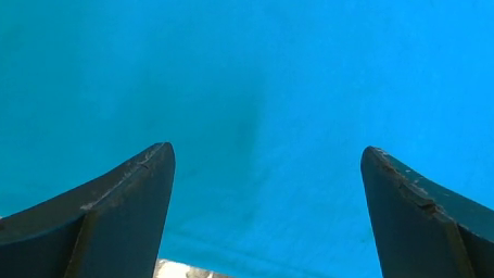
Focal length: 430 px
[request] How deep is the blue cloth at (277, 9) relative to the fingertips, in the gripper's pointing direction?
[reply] 12.2 centimetres
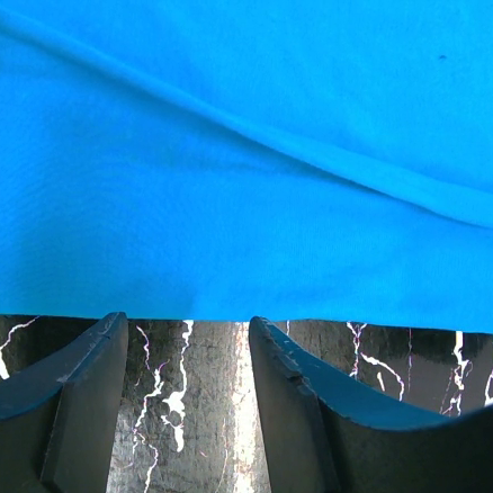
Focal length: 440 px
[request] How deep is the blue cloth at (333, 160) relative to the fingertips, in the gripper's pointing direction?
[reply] 11.2 centimetres
